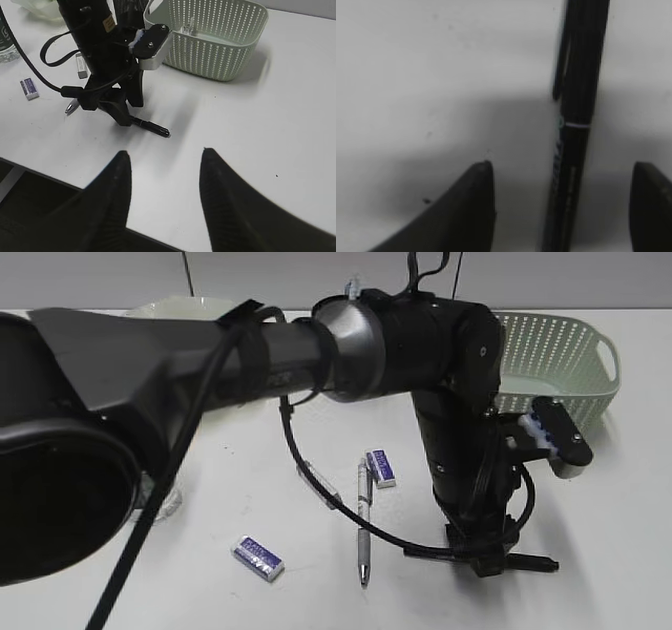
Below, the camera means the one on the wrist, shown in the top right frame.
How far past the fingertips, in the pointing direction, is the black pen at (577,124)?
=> 1.9 centimeters.
